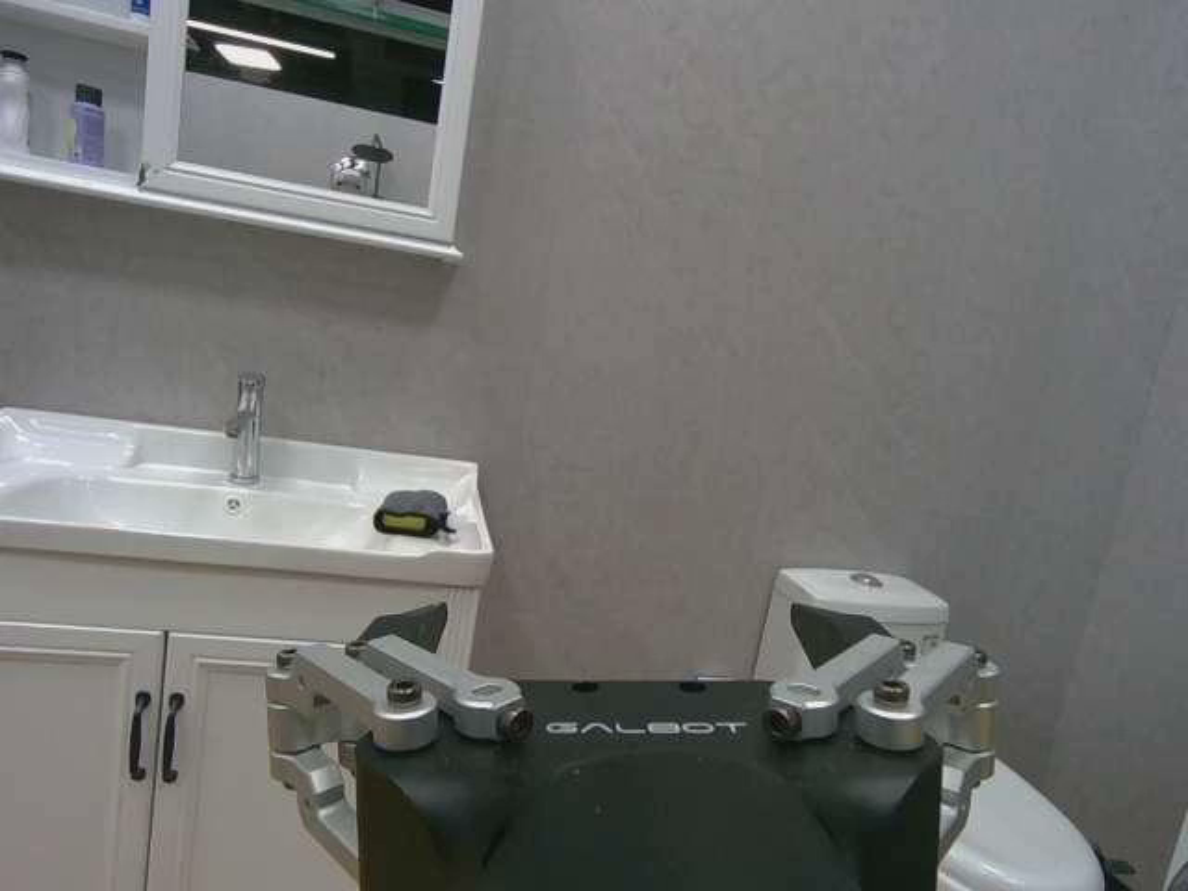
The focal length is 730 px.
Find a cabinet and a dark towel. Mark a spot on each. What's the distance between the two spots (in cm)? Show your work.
Cabinet: at (318, 195), depth ≈ 114.8 cm
Dark towel: at (413, 515), depth ≈ 109.9 cm
Difference across the image ≈ 53.0 cm
Depth difference = 114.8 - 109.9 = 4.9 cm
Straight-line distance = √(difference across the image² + depth difference²) = √(53.0² + 4.9²) = 53.2 cm
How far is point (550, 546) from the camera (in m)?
1.463
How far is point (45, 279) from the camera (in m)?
1.192
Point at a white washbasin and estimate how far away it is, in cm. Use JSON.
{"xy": [112, 535], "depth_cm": 85.0}
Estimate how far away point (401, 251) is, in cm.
129.8
